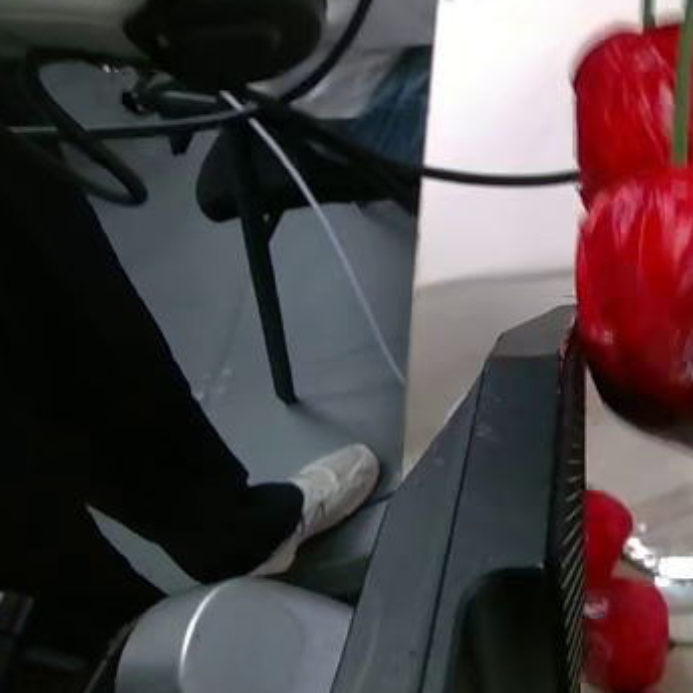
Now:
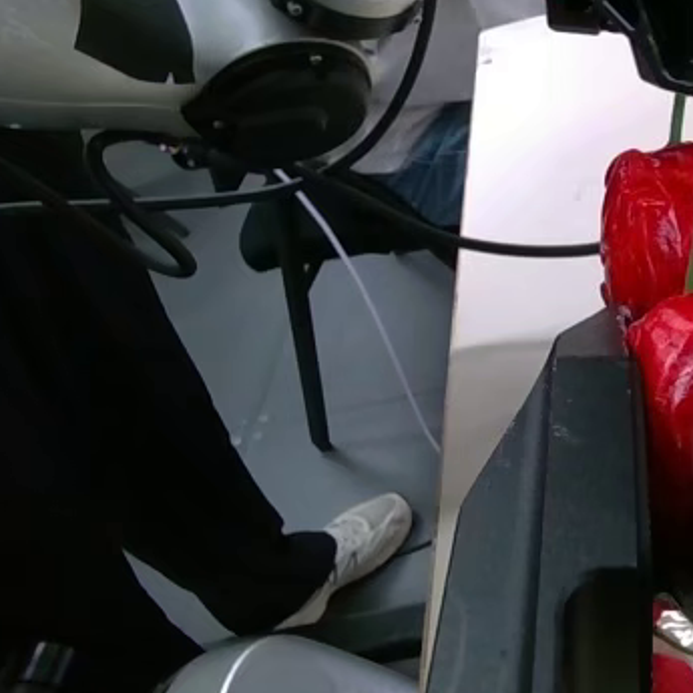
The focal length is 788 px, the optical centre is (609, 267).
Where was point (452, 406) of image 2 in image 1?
[419, 342]
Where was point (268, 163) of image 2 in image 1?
[216, 83]
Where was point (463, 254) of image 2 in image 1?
[426, 184]
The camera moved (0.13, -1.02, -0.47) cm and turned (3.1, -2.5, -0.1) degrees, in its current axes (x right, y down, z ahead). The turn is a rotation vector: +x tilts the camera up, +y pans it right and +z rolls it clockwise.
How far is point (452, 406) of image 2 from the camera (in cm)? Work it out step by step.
Same point in image 1: (419, 342)
Lens distortion: small
With the camera's turn undone = (419, 342) rotated by (-3.1, 2.5, 0.1) degrees = (454, 384)
Parallax in y = 384 - 406 = -22 px
Pixels from centre = 384 - 267 = 117 px
Depth = (focal length * move down - pixels from centre * move ahead) / parallax = (788 * (-1.02) - 117 * (-0.47)) / (-22) = (-803.76 - (-54.99)) / (-22) = -748.77 / (-22) = 34.0 cm
